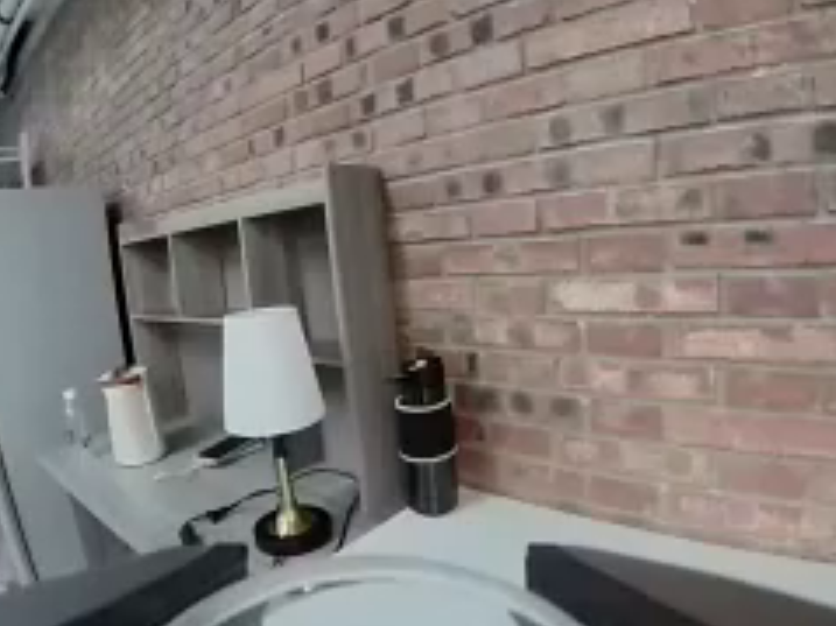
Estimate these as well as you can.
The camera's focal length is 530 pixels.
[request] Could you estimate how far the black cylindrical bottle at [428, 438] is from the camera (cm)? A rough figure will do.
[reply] 80
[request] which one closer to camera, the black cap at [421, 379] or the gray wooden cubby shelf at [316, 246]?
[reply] black cap
